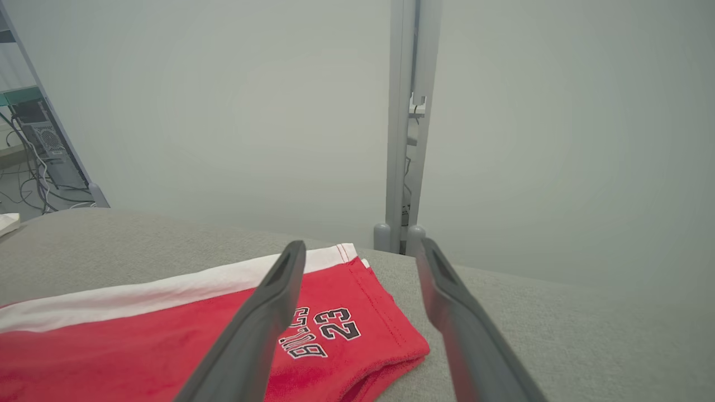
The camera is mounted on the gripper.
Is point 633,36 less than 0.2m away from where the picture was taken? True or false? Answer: false
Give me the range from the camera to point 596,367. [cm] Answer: ~19.2cm
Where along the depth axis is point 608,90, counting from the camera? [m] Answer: ~0.380m
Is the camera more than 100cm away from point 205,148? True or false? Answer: false
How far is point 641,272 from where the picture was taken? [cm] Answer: ~47.7cm
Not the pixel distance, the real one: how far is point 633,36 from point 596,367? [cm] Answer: ~43.2cm
